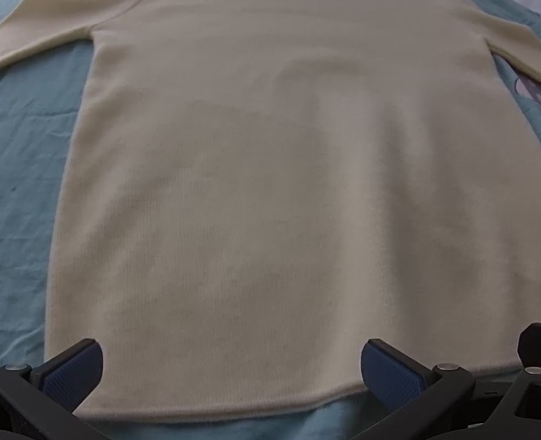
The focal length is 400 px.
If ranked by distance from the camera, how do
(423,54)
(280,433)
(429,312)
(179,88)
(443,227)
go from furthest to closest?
(423,54) > (179,88) > (443,227) > (429,312) > (280,433)

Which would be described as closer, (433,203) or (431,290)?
(431,290)

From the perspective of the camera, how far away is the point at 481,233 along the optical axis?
0.234m

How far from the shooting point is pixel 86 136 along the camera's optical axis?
0.806 ft

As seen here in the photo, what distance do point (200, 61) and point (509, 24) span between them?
38.4cm

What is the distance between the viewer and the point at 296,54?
0.314m

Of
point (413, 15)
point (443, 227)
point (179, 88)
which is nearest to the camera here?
point (443, 227)

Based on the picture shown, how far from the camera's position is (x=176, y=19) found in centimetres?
33.6

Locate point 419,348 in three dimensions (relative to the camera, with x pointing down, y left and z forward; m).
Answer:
(0.064, -0.077, 0.190)

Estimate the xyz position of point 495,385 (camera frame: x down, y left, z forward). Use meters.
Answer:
(0.041, -0.059, 0.086)

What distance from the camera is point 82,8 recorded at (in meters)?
0.339

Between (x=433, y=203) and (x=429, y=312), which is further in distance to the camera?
(x=433, y=203)

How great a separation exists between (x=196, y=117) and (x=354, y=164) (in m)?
0.108

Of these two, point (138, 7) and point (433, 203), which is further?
point (138, 7)

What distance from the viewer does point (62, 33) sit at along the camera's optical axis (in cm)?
31.0

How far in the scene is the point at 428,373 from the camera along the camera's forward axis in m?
0.099

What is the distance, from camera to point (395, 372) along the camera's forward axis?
114mm

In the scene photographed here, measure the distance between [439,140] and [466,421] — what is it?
0.751 ft

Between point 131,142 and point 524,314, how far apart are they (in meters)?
0.269

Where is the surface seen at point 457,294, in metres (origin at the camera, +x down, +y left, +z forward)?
(0.040, -0.107, 0.210)

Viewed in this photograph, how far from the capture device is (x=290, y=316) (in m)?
0.196

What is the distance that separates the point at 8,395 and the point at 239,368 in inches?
4.84

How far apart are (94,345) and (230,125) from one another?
0.581ft
